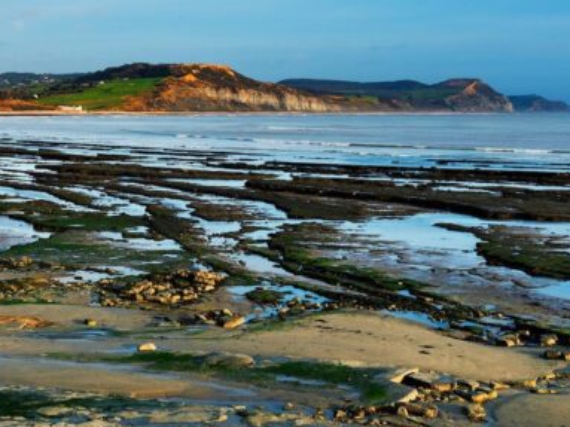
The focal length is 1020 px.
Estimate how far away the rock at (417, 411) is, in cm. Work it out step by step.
Edges: (395, 409), (439, 413)
Real size: about 40.9 cm
Size in the image = sqrt((439 - 395)^2 + (413 - 409)^2) = 44 px
Distance from the camera = focal length * real size / size in the image = 1020 * 40.9 / 44 = 948.1 cm
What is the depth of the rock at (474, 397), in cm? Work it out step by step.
Edges: (457, 394), (498, 394)
Real size: about 40.8 cm
Size in the image = 498 - 457 = 41 px
Distance from the camera = focal length * real size / size in the image = 1020 * 40.8 / 41 = 1015.0 cm
